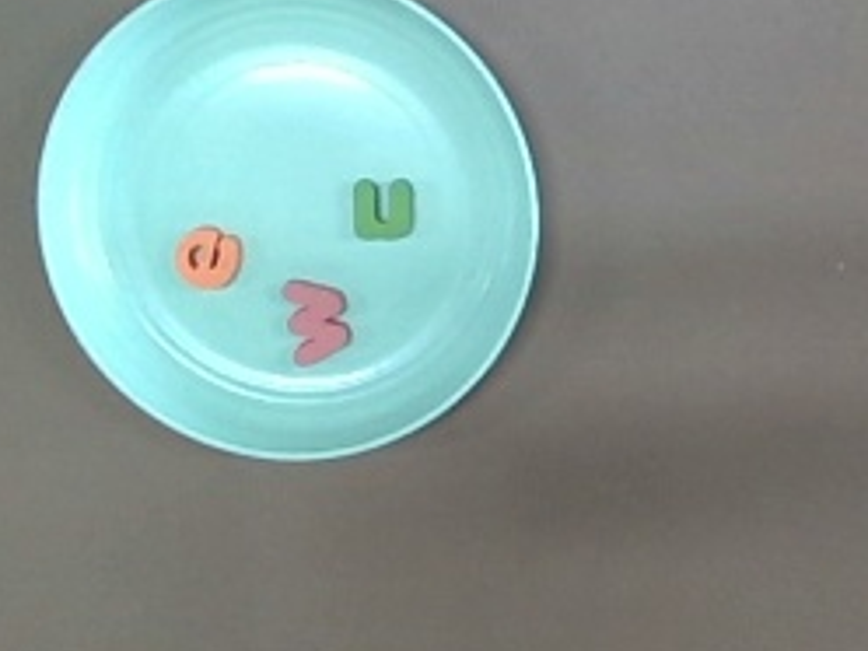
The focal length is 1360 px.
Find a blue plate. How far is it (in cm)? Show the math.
Location: (288, 204)
Endpoints: (40, 211), (537, 211)
Size in pixels = 537 - 40 = 497 px
Actual size ≈ 19.7 cm
Depth = focal length * actual size / size in pixels = 1360 * 19.7 / 497 = 53.9 cm
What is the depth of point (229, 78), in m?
0.55
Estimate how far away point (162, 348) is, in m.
0.56
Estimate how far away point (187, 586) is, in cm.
58.3
